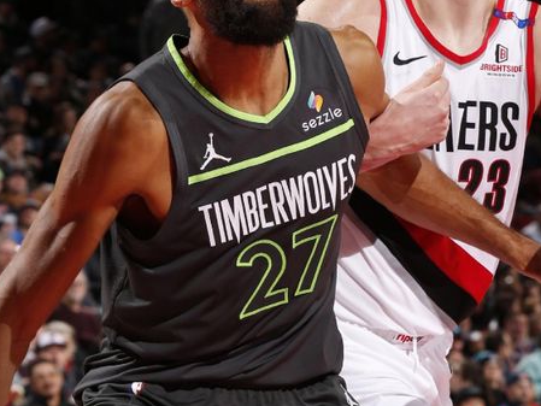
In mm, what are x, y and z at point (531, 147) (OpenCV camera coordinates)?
(2913, -618, 16654)

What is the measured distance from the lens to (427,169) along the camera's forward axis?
13.3 feet

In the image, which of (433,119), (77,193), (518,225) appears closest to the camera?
(77,193)

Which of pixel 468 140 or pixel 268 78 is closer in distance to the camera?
pixel 268 78

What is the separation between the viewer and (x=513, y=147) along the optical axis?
4.43 m

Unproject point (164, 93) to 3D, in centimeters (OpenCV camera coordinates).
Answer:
(-24, -25, 340)

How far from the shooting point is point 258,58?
11.5ft

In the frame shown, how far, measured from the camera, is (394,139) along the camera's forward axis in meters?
3.81

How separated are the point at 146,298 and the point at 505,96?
1.53 m

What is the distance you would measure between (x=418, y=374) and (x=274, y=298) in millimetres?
995

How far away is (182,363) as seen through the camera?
11.2 feet

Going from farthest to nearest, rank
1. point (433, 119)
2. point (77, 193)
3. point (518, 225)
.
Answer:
point (518, 225)
point (433, 119)
point (77, 193)

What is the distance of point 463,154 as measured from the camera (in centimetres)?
437

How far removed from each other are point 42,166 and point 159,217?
31.6 ft

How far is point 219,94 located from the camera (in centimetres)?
350

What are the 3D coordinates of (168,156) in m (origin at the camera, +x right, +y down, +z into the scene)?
(-0.23, -0.11, 3.33)

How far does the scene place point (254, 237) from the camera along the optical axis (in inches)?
134

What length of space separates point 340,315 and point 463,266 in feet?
1.37

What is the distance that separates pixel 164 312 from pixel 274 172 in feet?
1.34

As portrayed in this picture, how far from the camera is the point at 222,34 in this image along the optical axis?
11.3ft

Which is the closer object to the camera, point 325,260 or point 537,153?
point 325,260

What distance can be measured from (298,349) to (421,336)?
0.97m

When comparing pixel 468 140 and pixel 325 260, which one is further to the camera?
pixel 468 140
